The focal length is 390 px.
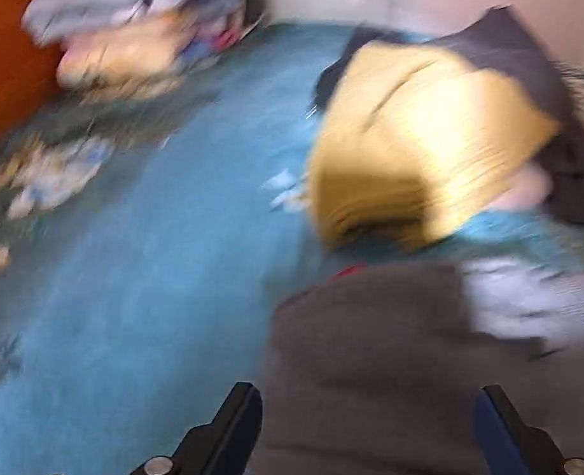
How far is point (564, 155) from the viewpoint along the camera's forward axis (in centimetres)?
34.5

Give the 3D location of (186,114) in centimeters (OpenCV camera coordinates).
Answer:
(-18.5, -21.2, 63.5)

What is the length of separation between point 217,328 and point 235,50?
96.6 centimetres

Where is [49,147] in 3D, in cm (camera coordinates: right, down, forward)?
(-44.7, -17.3, 60.1)

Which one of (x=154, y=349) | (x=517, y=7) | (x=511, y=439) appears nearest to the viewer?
(x=511, y=439)

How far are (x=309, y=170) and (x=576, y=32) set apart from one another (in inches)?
72.78

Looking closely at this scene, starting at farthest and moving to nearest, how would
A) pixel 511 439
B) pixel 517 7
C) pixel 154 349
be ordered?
1. pixel 517 7
2. pixel 154 349
3. pixel 511 439

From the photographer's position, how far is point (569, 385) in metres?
0.18

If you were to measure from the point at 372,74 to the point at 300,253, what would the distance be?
0.24 meters

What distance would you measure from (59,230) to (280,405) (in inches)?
13.74

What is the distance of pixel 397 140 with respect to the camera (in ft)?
1.20

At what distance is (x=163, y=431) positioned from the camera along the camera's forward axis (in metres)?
0.21

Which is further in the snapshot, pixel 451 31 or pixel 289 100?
pixel 451 31

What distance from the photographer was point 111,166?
508mm

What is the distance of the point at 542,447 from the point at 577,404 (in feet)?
0.54

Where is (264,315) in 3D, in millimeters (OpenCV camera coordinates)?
(-20, 56, 282)

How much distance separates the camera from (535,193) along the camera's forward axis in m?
0.34

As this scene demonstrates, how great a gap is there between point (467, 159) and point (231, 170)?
0.870 feet

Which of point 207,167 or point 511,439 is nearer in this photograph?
point 511,439

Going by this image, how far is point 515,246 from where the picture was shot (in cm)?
31.7

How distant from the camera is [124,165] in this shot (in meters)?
0.51

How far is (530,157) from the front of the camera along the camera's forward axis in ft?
1.09

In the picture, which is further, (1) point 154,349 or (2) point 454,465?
(1) point 154,349
